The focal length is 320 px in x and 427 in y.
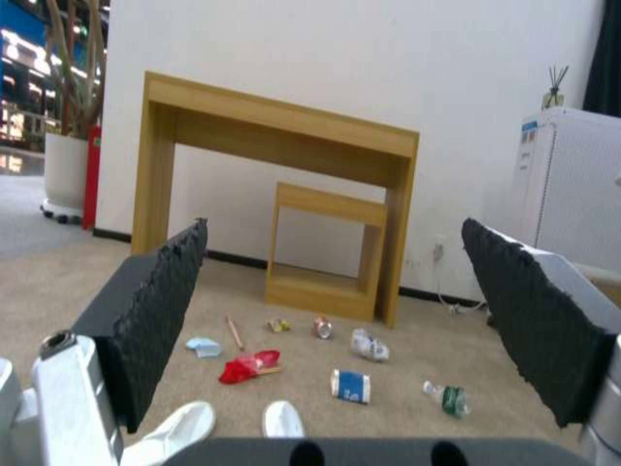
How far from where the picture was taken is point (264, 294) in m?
1.695

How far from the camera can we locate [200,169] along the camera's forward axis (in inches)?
82.25

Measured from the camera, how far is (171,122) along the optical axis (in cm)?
170.1

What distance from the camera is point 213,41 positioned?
1.993 meters

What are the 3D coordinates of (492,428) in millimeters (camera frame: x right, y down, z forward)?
(579, 469, 978)

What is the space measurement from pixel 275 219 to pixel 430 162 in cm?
122.8

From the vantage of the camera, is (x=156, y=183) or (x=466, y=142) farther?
(x=466, y=142)

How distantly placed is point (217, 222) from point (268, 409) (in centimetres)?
145.9

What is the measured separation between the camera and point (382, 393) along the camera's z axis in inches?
41.01

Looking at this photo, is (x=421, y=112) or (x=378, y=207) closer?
(x=378, y=207)

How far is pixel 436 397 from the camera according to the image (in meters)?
1.041

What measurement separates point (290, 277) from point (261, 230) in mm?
517

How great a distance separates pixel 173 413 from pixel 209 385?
0.165m

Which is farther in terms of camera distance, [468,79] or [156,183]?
[468,79]

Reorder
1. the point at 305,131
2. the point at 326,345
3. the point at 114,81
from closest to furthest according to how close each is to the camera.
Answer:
the point at 326,345, the point at 305,131, the point at 114,81

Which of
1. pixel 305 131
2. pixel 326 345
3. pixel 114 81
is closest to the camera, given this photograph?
pixel 326 345

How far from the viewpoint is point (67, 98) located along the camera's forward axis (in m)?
2.239

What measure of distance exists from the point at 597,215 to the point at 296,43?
1.877 m

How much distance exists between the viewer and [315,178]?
84.85 inches

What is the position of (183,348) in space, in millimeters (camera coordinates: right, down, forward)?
(-434, 296, 1048)

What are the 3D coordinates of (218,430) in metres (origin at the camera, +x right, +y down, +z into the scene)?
(-0.225, 0.364, 0.752)

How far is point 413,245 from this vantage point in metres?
2.218

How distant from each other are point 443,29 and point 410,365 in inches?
67.59
